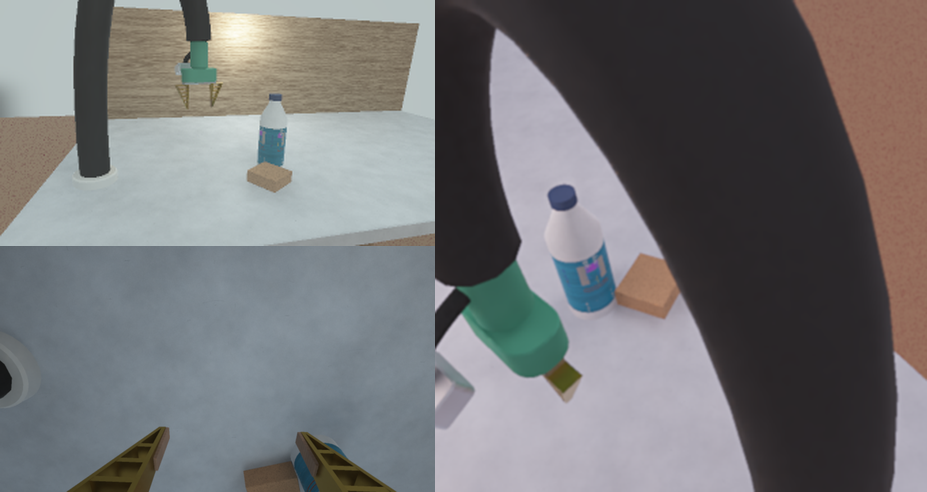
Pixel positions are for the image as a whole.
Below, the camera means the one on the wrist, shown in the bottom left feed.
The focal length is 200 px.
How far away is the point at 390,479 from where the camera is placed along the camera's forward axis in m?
0.292

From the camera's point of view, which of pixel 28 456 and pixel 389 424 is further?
pixel 28 456

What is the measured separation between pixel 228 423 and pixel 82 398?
184 millimetres

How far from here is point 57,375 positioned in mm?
235

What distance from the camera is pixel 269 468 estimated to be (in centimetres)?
27.8

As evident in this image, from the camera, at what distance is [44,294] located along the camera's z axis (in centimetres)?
20.1

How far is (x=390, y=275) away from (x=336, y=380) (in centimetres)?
11.5

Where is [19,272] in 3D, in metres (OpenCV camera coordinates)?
(-0.194, -0.094, 0.194)

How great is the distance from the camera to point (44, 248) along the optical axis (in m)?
0.186

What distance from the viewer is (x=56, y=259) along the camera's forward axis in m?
0.190

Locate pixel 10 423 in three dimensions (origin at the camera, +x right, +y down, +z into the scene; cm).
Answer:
(-27.1, 7.2, 26.1)

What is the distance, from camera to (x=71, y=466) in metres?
0.287

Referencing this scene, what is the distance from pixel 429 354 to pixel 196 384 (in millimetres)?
263

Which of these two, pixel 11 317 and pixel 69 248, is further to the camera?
pixel 11 317

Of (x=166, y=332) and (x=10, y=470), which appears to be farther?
(x=10, y=470)

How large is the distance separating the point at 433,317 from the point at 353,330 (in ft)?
0.262

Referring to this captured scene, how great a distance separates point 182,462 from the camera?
0.283 m
